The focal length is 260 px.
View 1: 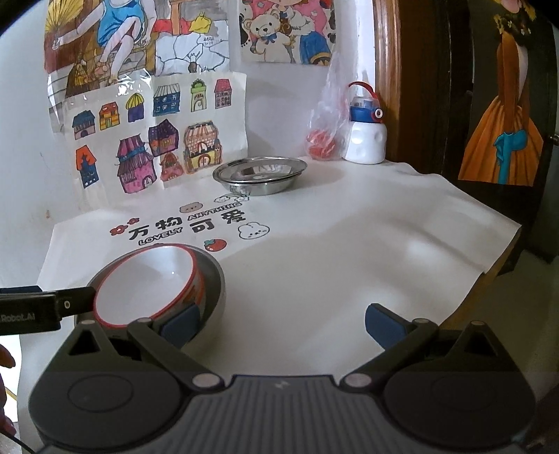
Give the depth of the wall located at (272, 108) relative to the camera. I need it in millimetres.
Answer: approximately 527 millimeters
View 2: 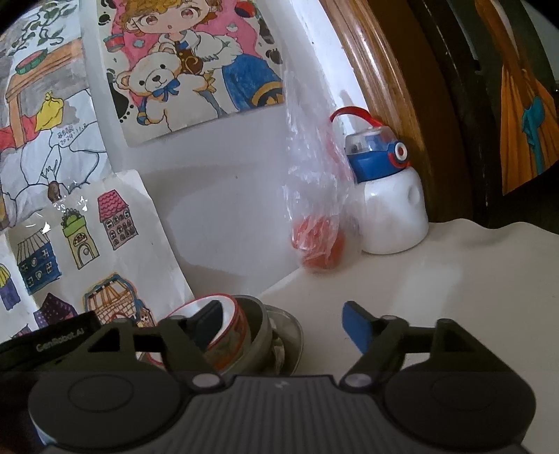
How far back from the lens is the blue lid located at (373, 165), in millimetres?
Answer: approximately 279 millimeters
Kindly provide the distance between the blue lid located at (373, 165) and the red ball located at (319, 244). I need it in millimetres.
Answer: approximately 114 millimeters
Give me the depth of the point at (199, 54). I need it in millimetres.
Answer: approximately 271 millimeters
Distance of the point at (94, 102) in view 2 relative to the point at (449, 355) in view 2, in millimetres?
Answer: approximately 366 millimeters
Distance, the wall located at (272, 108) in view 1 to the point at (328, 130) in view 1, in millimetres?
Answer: approximately 135 millimeters
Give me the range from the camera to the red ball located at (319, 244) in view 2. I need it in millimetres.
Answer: approximately 309 millimeters
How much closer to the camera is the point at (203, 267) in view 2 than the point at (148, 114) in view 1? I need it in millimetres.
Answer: 82 millimeters
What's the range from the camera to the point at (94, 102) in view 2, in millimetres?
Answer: approximately 209 millimeters
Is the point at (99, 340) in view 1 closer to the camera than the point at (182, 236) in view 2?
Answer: yep
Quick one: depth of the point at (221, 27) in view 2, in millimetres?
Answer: approximately 278 millimeters
